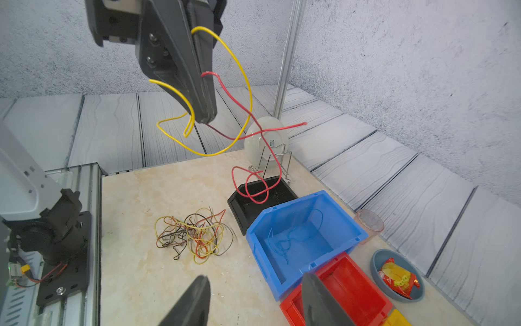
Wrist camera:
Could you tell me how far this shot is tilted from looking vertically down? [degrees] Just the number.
54

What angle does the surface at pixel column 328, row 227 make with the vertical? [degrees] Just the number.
5

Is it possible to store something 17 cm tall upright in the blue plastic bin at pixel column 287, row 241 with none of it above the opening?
no

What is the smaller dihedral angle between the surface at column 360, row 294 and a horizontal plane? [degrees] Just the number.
86

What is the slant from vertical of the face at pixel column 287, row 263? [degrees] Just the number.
89

